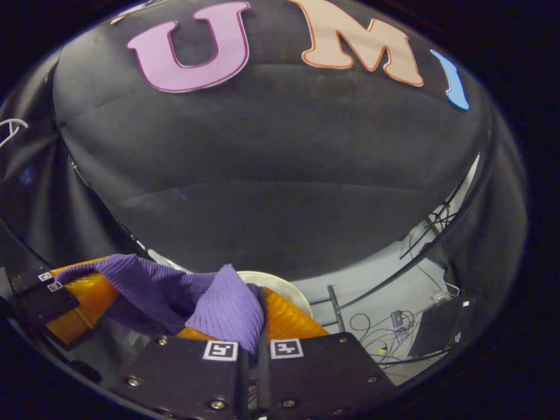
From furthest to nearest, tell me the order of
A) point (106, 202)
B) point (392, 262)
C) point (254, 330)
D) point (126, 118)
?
point (392, 262) > point (106, 202) > point (126, 118) > point (254, 330)

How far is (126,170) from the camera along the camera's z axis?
358mm

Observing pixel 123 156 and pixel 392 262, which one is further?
pixel 392 262

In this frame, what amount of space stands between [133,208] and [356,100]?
0.71 meters

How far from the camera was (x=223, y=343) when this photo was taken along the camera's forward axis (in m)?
0.06

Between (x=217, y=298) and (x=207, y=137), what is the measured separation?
0.39m

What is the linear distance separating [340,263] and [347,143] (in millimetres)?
633

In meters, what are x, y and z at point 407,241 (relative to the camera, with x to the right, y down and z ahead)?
(0.913, 0.233, 1.074)

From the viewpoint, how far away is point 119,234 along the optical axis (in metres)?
0.51

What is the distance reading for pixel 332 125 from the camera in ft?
1.23

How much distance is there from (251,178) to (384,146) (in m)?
0.36

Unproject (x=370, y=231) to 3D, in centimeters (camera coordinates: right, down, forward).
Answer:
(34.7, 8.7, 64.4)

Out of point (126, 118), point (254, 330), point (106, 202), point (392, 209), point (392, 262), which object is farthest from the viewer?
point (392, 262)

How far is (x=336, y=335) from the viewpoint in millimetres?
68

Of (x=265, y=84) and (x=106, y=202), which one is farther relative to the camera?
(x=106, y=202)

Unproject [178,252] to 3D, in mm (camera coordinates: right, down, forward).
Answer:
(-396, 192, 643)

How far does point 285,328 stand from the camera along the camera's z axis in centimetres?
8.5

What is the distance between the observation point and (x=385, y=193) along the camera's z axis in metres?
0.51

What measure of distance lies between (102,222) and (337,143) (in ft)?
2.51

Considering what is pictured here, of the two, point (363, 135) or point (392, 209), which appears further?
point (392, 209)

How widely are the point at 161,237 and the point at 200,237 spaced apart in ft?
0.52

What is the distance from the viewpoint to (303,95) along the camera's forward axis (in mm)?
325

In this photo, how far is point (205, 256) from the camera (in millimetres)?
672
